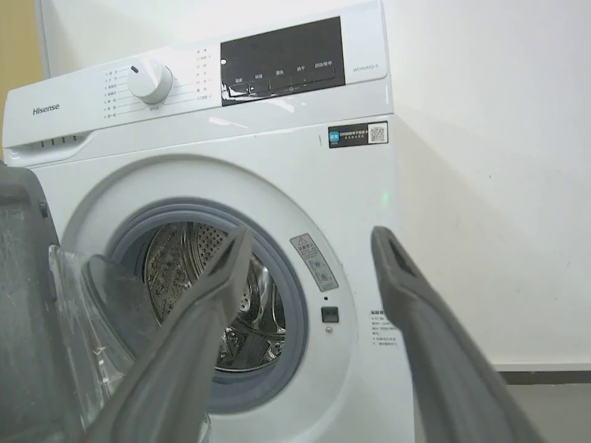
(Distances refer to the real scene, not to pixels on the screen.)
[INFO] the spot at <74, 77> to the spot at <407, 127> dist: 71.4 cm
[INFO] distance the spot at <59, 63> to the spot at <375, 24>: 110.2 cm
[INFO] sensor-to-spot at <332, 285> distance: 38.8 cm
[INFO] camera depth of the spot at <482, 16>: 69.1 cm
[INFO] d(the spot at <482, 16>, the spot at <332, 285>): 77.1 cm
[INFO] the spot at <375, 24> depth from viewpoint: 31.9 cm
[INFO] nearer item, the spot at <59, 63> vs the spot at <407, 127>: The spot at <407, 127>
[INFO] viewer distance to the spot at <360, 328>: 37.0 cm
